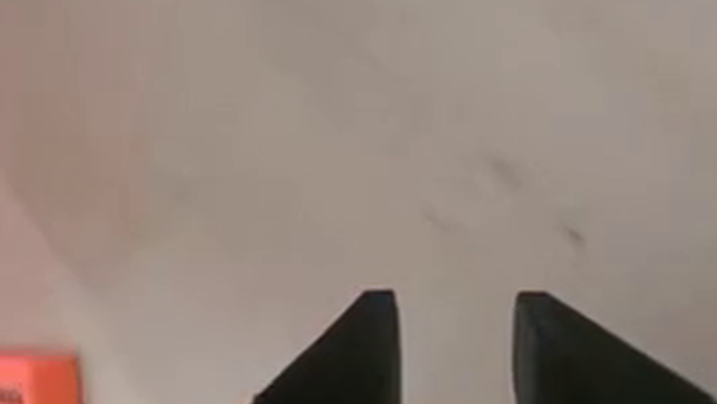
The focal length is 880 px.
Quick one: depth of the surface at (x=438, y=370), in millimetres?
approximately 175 mm
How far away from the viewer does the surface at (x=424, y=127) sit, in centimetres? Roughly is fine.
approximately 17 cm
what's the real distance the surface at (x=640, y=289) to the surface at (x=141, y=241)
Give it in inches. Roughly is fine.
approximately 5 in
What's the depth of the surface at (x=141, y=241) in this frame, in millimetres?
approximately 226 mm
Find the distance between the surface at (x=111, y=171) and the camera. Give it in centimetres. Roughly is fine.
approximately 23 cm
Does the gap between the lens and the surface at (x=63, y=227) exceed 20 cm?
yes
